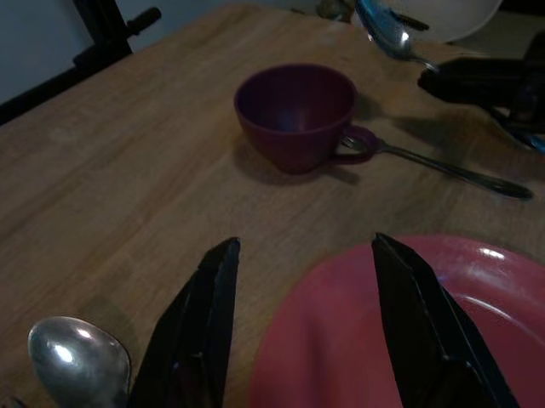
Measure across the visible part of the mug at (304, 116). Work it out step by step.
Real size ≈ 8.7 cm
Endpoints: (241, 127), (354, 108)
Size in the image = √((354 − 241)² + (127 − 108)²) = 115 px
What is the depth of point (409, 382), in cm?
7.5
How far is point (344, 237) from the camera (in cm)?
25.9
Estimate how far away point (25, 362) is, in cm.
21.7
